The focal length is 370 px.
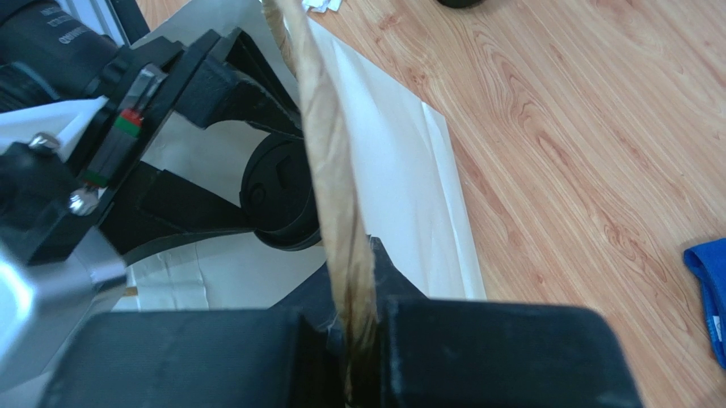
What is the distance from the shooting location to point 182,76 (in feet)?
0.367

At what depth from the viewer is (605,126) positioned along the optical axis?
43.5 cm

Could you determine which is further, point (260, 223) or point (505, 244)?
point (505, 244)

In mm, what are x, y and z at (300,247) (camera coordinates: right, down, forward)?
(-37, 29, 231)

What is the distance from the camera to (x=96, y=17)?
0.503m

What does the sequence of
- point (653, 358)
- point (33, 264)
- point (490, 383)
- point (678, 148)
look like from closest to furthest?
1. point (490, 383)
2. point (33, 264)
3. point (653, 358)
4. point (678, 148)

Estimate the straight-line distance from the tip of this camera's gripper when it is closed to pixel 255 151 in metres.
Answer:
0.131

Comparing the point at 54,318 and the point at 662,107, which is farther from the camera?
the point at 662,107

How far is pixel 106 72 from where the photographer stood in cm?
11.6

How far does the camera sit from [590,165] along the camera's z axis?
1.396 ft

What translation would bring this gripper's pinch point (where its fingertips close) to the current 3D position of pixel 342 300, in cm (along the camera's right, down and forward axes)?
(-0.3, 0.4, -6.8)

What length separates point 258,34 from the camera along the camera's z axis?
19.9 cm

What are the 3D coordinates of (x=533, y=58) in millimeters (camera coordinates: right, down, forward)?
(221, -183, 459)

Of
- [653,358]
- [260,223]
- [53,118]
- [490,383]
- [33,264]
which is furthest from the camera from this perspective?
[653,358]

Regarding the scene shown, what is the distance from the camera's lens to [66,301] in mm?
82

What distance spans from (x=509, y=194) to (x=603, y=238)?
0.371 feet

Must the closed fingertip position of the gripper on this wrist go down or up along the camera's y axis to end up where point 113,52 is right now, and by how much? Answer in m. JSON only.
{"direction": "up", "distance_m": 0.076}

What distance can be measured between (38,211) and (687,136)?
58.1 cm

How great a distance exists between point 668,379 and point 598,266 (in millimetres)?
127

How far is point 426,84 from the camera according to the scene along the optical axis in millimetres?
459

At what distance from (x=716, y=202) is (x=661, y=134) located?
0.311 ft

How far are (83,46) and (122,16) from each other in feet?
1.579

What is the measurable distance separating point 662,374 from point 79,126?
51.8 cm

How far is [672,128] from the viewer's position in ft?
1.411

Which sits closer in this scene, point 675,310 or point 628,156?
point 675,310

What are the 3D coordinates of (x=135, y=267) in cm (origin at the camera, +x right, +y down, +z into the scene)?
(-12.9, 3.7, 21.0)

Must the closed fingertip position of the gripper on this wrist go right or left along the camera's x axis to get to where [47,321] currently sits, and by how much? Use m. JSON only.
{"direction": "left", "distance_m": 0.069}
